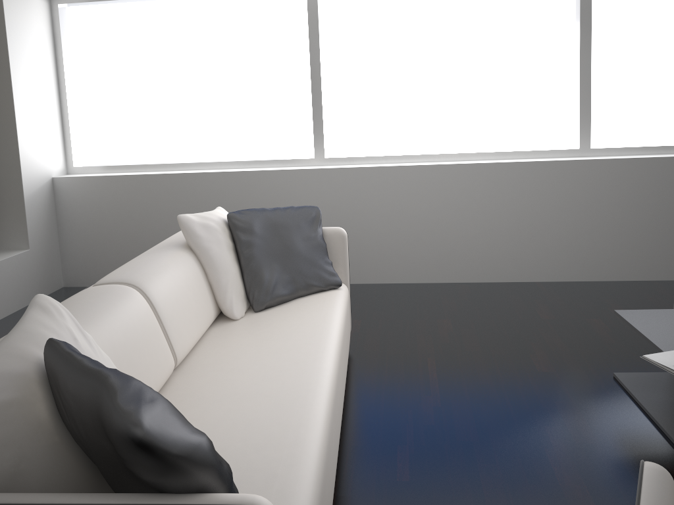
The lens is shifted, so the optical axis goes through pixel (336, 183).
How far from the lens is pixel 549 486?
191cm

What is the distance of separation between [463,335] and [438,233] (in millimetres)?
1075

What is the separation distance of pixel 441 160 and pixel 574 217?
1.01 metres

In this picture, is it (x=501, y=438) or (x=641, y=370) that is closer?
(x=501, y=438)

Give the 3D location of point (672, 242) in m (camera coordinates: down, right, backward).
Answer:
(0.42, 2.33, -4.02)

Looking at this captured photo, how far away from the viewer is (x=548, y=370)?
275cm

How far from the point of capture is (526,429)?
226cm

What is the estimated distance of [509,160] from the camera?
4174 mm

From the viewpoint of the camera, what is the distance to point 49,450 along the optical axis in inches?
45.9

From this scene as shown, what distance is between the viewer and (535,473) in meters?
1.98

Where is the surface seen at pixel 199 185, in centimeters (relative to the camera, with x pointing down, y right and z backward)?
(2, -103, -434)

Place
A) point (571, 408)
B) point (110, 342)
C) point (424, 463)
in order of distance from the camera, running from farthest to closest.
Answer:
1. point (571, 408)
2. point (424, 463)
3. point (110, 342)

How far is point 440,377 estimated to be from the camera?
2735 mm

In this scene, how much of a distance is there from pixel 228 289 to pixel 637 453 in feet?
5.62

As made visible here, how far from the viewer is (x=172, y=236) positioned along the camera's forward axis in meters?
2.81

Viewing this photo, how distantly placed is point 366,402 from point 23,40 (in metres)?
3.51

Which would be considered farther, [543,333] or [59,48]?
[59,48]

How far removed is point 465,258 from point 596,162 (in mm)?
1120

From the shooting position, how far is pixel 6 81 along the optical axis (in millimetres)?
4035

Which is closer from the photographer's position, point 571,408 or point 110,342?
point 110,342

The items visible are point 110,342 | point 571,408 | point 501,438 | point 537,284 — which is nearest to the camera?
point 110,342

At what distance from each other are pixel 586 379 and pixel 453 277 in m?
1.61

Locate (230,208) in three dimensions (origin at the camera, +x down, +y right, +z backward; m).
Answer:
(0.19, -0.80, -4.34)
